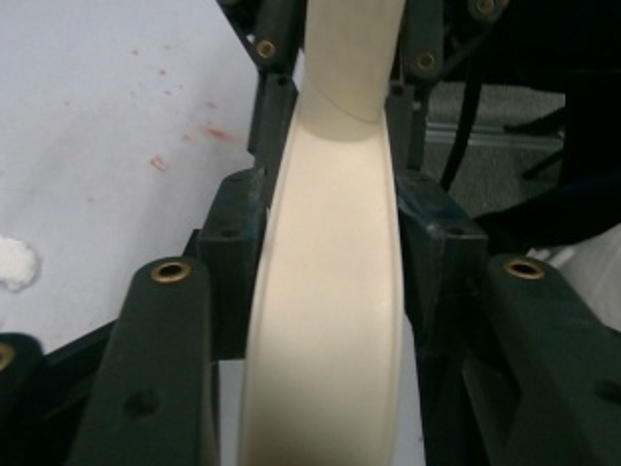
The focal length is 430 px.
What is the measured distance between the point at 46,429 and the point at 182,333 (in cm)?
2.4

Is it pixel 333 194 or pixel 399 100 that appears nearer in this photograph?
pixel 333 194

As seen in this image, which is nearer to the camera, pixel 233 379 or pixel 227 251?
pixel 227 251

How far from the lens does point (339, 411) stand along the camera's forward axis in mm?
69

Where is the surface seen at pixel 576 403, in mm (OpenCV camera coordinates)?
(30, 19, 49)

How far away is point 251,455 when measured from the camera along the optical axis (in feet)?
0.230

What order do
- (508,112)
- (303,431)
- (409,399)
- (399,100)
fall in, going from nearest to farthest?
(303,431) < (399,100) < (409,399) < (508,112)

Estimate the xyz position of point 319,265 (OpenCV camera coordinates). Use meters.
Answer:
(0.002, 0.006, 0.077)

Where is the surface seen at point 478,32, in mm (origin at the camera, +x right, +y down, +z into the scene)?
(53, -63, 136)

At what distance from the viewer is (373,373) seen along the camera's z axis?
6.9 centimetres

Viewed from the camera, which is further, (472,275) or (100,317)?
(100,317)

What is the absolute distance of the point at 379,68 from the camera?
94 mm

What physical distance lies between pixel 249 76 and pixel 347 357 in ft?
0.994

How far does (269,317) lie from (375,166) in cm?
4.0

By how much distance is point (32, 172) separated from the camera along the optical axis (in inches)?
10.43

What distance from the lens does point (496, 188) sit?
1228 mm

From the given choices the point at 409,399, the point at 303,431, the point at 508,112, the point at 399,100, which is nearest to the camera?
the point at 303,431

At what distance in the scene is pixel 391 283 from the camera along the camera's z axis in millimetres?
75

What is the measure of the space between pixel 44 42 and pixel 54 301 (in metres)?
0.257

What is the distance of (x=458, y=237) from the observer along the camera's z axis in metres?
0.077

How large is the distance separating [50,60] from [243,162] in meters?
0.198

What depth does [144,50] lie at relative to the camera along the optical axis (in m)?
0.352
